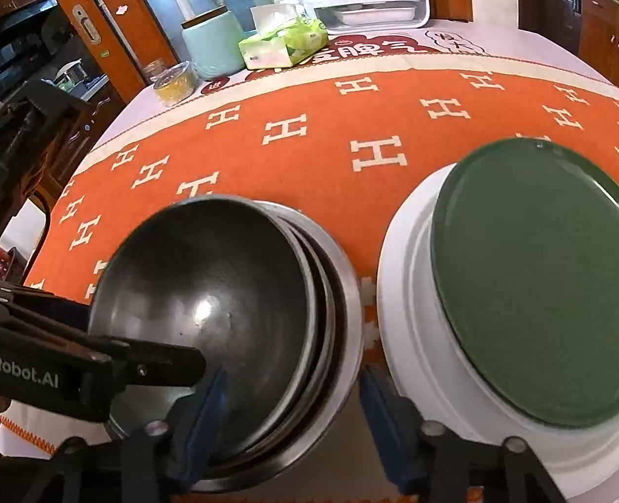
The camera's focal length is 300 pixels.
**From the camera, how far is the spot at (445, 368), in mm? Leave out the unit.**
122

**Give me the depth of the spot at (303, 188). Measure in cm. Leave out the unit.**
24.1

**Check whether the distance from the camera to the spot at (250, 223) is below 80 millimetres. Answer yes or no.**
no

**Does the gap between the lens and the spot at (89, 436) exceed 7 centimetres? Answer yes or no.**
yes

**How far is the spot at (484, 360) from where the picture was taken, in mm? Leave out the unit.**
111

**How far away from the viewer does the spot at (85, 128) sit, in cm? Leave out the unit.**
119.6

